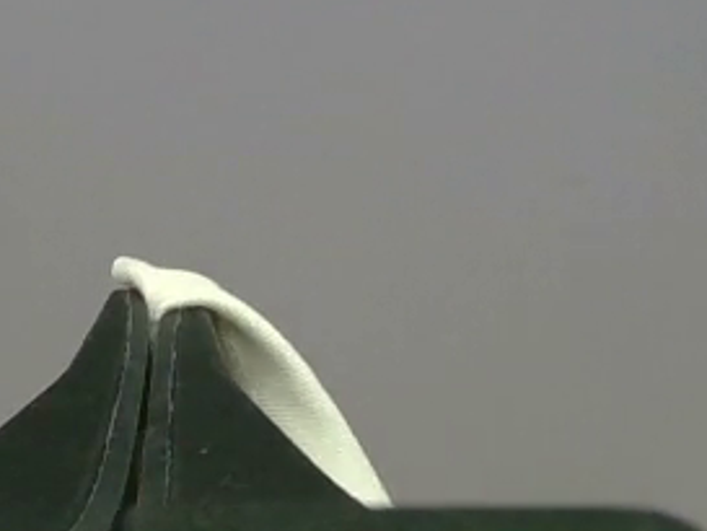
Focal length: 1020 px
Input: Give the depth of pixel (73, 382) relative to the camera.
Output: About 104 mm
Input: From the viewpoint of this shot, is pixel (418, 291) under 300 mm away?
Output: Nope
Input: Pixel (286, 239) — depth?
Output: About 451 mm
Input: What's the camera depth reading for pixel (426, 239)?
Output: About 456 mm
